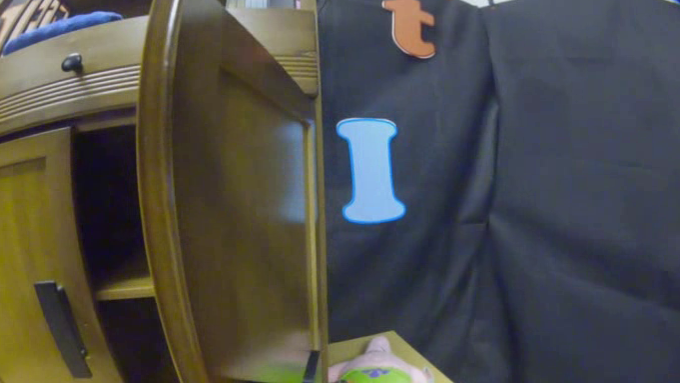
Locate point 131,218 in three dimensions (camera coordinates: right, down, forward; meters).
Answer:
(-0.380, 0.038, 0.497)

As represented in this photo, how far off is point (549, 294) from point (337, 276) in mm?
666

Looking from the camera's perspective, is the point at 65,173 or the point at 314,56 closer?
the point at 65,173

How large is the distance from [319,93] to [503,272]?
92.4 cm

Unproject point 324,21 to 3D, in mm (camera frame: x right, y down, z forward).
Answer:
(-33, -558, 797)

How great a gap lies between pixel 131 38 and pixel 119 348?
0.44 metres

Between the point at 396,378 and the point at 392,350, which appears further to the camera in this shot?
the point at 392,350

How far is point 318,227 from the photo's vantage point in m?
0.37

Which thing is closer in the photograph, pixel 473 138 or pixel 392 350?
pixel 392 350

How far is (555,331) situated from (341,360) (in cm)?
68.3

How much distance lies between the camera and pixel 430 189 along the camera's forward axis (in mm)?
899

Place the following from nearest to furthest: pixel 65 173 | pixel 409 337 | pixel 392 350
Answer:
1. pixel 65 173
2. pixel 392 350
3. pixel 409 337

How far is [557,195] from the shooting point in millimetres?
788

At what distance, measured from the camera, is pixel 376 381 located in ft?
1.62

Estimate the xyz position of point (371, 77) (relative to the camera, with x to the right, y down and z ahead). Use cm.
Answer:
(9.3, -37.0, 85.7)

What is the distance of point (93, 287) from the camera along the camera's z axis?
0.28 meters

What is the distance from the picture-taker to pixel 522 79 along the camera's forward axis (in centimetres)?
87.1

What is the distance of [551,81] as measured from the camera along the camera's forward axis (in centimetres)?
77.8

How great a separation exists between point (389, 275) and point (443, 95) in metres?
0.64

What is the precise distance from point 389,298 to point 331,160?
1.572 ft

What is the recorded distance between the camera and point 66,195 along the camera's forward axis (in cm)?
25.1

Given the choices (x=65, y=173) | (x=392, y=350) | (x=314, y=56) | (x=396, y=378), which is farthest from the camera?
(x=392, y=350)

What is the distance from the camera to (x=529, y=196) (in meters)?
0.88
